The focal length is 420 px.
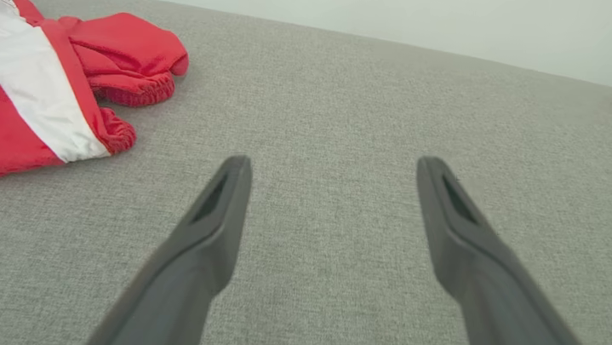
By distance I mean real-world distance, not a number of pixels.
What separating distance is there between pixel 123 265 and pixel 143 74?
0.138 m

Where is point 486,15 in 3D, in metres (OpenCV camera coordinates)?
(0.281, -0.244, 0.620)

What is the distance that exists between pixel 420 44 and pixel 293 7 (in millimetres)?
213

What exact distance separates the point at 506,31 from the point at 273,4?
14.61 inches

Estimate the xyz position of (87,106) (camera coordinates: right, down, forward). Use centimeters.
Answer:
(-12.6, -3.9, 24.1)

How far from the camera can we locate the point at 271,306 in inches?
8.55

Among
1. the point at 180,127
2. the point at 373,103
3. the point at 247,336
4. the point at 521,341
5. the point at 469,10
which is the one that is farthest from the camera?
the point at 469,10

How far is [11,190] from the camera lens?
23.6cm

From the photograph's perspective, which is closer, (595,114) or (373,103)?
(373,103)

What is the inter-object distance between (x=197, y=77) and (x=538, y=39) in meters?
0.578

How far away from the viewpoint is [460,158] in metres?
0.321

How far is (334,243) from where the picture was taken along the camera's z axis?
0.246 m

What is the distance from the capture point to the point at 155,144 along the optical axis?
0.275 m

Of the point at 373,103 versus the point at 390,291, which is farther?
the point at 373,103

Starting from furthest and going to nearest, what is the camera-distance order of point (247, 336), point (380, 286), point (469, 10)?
point (469, 10)
point (380, 286)
point (247, 336)

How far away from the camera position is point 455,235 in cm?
7.8

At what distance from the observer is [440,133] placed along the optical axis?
0.340m

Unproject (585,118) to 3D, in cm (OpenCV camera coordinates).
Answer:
(29.0, -5.5, 41.5)

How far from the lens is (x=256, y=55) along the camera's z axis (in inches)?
15.09

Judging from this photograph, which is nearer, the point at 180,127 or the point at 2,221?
the point at 2,221

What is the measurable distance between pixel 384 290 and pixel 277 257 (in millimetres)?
62

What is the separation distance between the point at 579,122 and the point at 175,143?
0.386 meters

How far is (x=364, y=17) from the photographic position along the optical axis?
2.046 feet
